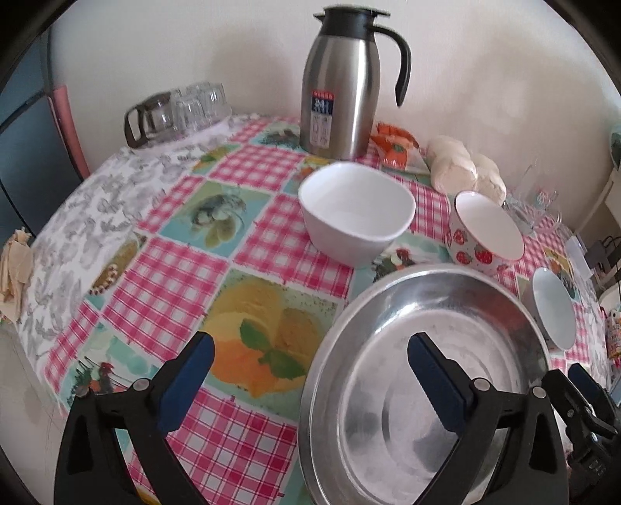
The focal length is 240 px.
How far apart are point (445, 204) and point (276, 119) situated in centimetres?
39.9

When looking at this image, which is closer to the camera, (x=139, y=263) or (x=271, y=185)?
(x=139, y=263)

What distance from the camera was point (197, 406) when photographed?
0.511 ft

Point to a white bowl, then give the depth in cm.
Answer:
(357, 211), 28.5 cm

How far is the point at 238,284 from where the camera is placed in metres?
0.225

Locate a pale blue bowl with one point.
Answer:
(552,310)

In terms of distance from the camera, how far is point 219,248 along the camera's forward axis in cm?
24.9

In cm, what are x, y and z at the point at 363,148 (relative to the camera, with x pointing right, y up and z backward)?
(9.5, 20.7, -37.2)

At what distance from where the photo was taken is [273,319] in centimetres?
20.8

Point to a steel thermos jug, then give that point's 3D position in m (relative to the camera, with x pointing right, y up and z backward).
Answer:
(342,98), at (0.048, 0.247, -0.283)

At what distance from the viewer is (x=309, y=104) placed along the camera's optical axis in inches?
12.17

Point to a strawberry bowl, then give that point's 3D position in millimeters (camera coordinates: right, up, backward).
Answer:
(484, 233), at (240, 46, -259)

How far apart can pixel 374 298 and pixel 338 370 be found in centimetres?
5.4

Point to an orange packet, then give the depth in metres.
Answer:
(395, 150), 0.335 metres

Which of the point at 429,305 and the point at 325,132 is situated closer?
the point at 429,305

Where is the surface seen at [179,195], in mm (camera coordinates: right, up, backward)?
(-192, 106, -302)

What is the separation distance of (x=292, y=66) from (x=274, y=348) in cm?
56.7

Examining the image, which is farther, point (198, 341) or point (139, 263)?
point (139, 263)

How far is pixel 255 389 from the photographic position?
0.560ft

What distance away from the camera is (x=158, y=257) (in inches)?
9.34

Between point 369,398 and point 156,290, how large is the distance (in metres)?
0.225

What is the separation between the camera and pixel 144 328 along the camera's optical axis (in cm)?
18.9

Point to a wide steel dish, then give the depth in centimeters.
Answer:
[374,401], 14.2 centimeters
